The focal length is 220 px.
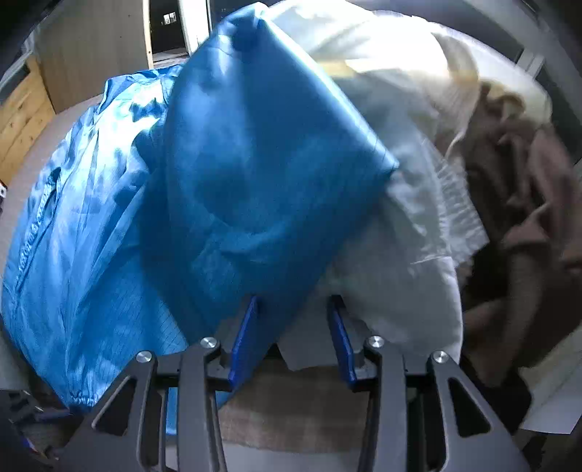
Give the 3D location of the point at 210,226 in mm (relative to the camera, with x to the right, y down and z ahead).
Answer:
(-50, -10, 134)

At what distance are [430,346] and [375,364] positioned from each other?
0.045 m

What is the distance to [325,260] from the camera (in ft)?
0.356

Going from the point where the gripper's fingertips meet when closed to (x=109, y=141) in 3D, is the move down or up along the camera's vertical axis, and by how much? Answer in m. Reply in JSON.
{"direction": "up", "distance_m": 0.205}

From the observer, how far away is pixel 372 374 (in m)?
0.064

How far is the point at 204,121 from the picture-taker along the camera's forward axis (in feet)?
0.414

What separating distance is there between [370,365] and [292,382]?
139mm

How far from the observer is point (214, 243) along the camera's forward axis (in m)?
0.133

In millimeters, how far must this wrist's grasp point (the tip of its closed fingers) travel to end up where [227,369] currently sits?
66

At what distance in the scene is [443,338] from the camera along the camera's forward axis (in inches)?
3.28

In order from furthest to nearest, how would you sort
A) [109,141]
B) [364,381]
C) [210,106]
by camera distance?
[109,141] > [210,106] > [364,381]

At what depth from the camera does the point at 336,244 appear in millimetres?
105

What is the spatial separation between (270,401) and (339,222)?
0.570ft

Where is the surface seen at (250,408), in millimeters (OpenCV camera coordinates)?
(-37, 155, 162)

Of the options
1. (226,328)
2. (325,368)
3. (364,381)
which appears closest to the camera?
(364,381)

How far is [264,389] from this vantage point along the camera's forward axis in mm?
171

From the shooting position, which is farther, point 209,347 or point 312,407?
point 312,407

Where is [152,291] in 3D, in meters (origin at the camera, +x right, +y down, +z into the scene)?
(-0.131, 0.047, 0.181)

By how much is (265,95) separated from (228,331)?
125mm

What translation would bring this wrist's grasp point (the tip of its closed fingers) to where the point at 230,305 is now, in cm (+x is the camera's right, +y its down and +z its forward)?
(-3.8, 0.3, 0.3)

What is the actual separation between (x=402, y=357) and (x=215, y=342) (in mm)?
70

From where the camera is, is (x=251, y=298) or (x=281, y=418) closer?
(x=251, y=298)

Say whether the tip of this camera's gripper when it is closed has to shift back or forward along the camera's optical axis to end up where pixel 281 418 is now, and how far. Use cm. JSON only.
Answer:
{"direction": "forward", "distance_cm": 3.0}

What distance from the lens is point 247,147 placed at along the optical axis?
4.74 inches

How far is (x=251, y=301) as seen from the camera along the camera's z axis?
0.111 meters

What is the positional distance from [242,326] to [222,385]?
2.9 cm
